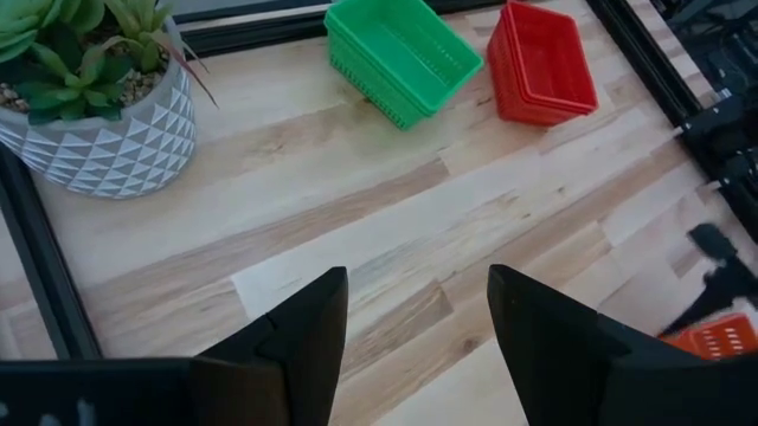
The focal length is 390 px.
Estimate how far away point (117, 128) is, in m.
0.243
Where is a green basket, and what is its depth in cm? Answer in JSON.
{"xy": [396, 37], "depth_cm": 48.8}
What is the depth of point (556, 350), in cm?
7.1
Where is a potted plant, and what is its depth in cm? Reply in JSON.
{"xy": [98, 113], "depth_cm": 23.3}
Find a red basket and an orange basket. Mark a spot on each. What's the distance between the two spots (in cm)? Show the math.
Red basket: at (543, 84), depth ≈ 55.6 cm
Orange basket: at (723, 339), depth ≈ 44.8 cm
Difference across the image ≈ 37.7 cm
Depth difference = 55.6 − 44.8 = 10.8 cm
Distance = √(difference across the image² + depth difference²) = √(37.7² + 10.8²) = 39.2 cm
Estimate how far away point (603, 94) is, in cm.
62.7
